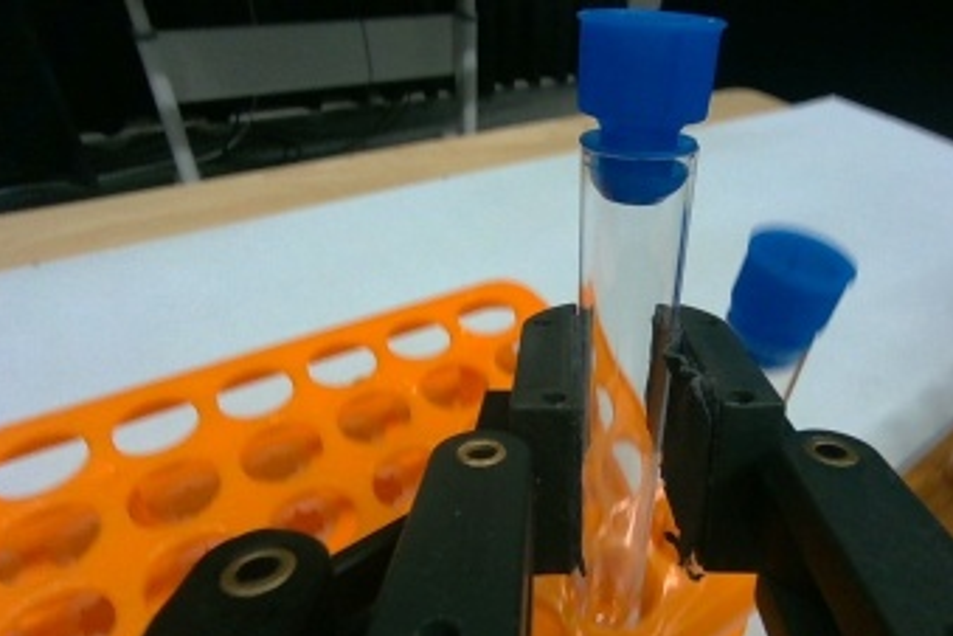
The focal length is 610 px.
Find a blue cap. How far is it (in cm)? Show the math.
Position in the image: (796, 274)
Endpoints: (740, 270), (824, 321)
Span in the image = √((824 - 740)² + (321 - 270)²) = 98 px
Physical span ≈ 1.4 cm
Depth = focal length · physical span / span in the image = 610 · 1.4 / 98 = 8.7 cm
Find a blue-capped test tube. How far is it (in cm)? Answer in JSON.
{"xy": [647, 49], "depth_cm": 5.8}
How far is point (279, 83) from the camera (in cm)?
149.4
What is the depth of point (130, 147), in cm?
173.3
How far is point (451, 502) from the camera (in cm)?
6.3
